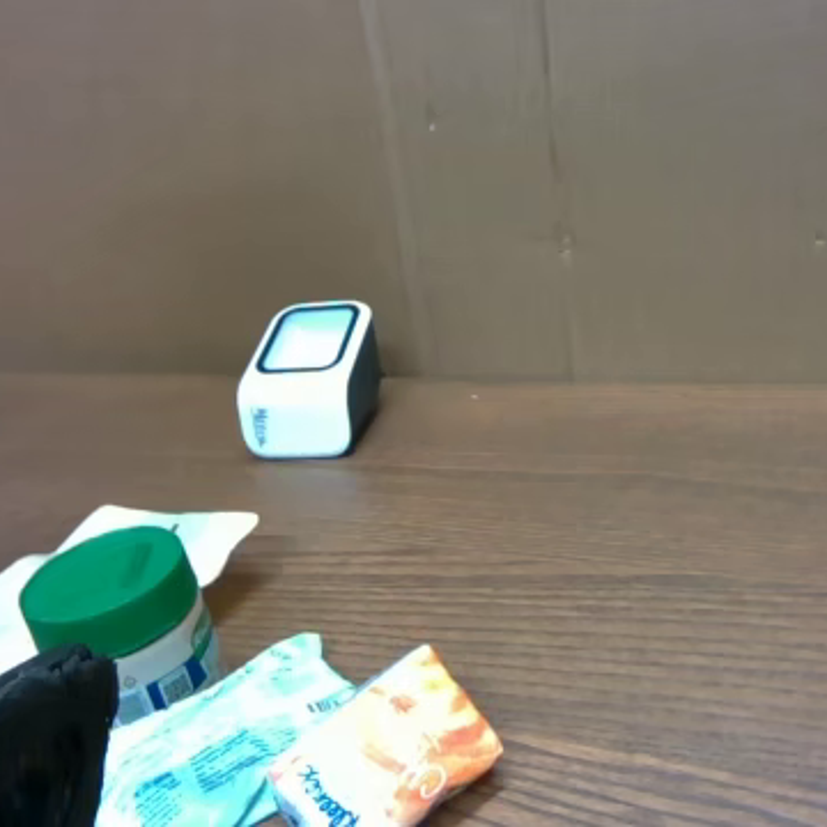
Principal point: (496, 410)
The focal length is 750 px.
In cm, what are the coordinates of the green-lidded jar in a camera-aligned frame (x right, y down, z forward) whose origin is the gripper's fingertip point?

[-15.5, 4.0, 20.4]

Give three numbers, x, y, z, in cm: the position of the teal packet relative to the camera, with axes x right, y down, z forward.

[-11.8, 13.3, 28.5]

